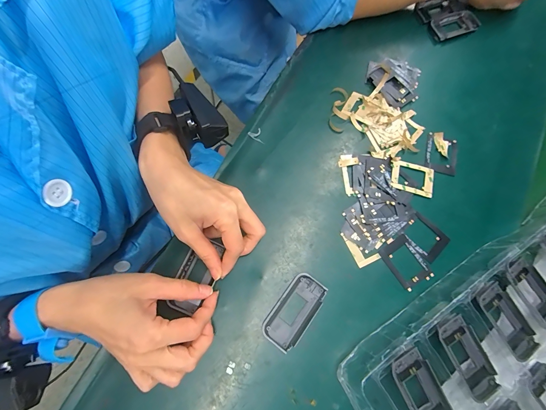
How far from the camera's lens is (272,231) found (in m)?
0.31

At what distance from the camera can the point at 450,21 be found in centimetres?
41.9

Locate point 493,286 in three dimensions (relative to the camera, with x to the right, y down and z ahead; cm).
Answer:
(23.6, 8.7, 28.6)

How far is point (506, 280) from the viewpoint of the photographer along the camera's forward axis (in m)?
0.29

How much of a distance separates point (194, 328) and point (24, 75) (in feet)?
0.72

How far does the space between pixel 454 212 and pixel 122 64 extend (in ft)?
1.28

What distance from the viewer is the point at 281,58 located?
23.75 inches

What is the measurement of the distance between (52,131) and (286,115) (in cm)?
24.9

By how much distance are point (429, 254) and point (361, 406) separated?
0.17 m

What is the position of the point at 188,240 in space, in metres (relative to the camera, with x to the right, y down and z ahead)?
(-0.081, 0.034, 0.255)

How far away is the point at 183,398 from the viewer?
0.840ft

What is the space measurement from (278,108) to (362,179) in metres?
0.15

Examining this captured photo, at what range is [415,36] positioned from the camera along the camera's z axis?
1.371 ft

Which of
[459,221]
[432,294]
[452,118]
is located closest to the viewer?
[432,294]

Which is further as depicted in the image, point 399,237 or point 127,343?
point 399,237

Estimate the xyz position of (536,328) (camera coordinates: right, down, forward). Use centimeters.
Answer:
(27.7, 13.0, 28.1)

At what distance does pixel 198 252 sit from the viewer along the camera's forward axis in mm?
264

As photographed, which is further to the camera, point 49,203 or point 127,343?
point 127,343

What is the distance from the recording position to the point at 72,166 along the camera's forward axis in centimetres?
20.0

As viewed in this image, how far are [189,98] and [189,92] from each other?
10 millimetres

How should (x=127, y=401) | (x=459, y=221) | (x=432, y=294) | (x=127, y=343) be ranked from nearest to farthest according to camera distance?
1. (x=127, y=343)
2. (x=127, y=401)
3. (x=432, y=294)
4. (x=459, y=221)

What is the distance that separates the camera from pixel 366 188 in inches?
12.81

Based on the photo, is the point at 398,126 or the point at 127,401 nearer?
the point at 127,401
